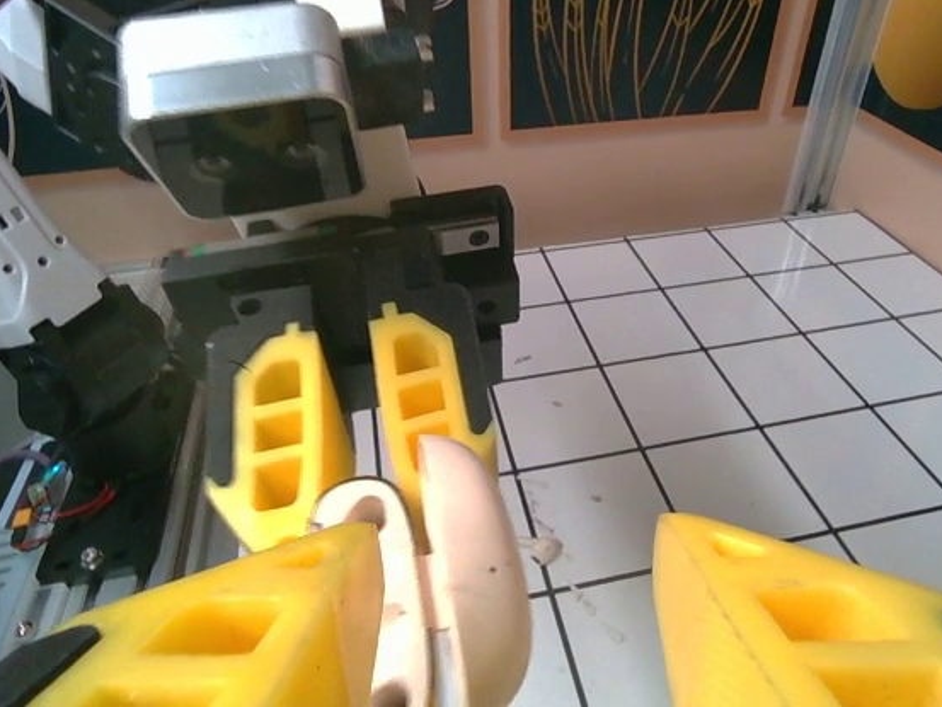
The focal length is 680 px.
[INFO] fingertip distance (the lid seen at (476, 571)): 2 cm
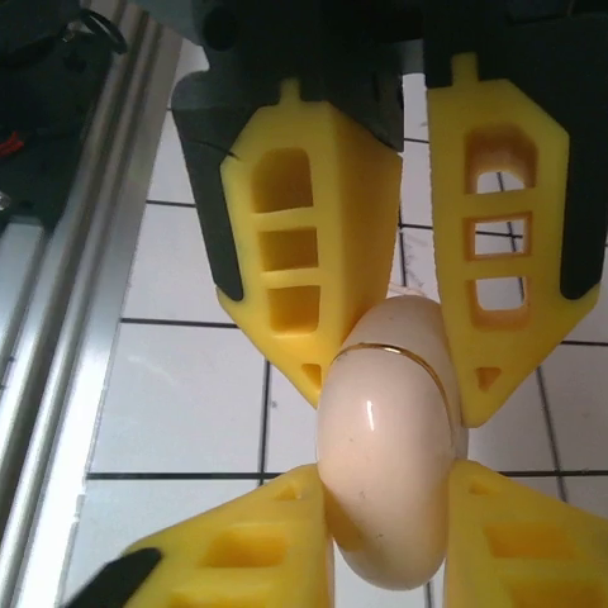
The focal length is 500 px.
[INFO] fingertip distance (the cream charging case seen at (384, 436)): 2 cm
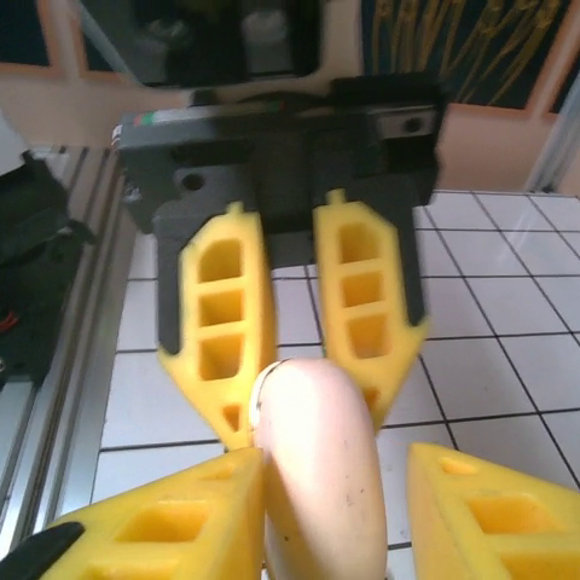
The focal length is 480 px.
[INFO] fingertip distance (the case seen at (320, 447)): 1 cm
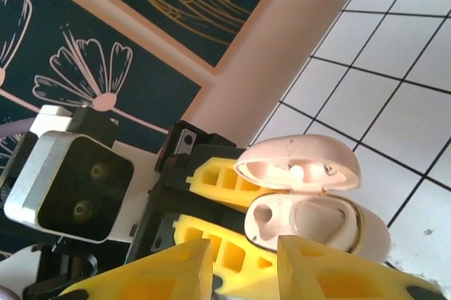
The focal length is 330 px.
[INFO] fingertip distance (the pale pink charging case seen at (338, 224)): 4 cm
